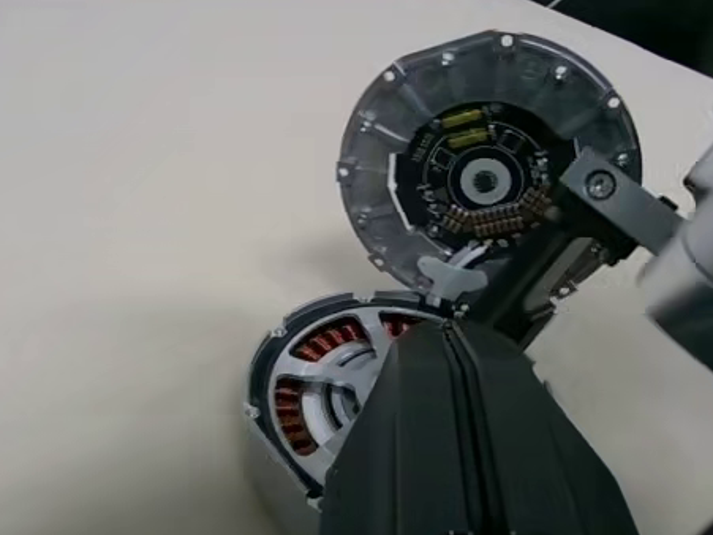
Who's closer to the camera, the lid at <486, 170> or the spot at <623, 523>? spot at <623, 523>
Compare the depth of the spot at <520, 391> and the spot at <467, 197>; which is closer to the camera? spot at <520, 391>
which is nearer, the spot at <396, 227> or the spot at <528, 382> spot at <528, 382>
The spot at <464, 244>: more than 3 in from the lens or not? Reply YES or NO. YES
